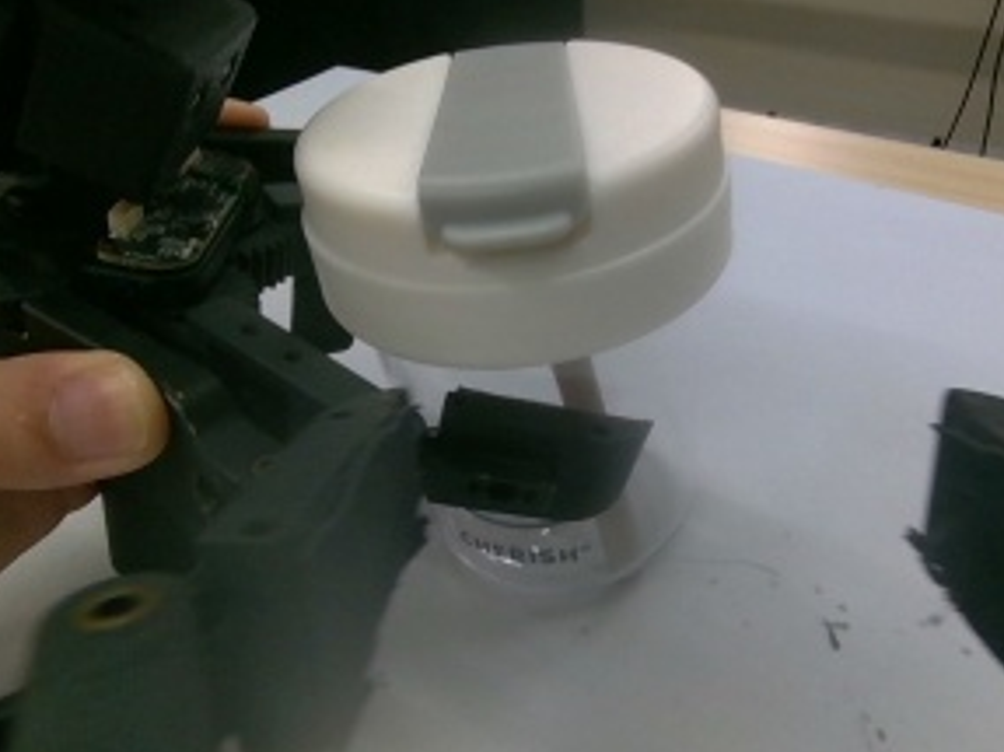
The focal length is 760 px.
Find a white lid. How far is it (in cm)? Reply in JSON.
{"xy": [512, 194], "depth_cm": 11.2}
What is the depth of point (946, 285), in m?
0.283
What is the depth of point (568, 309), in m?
0.122
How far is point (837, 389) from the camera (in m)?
0.244
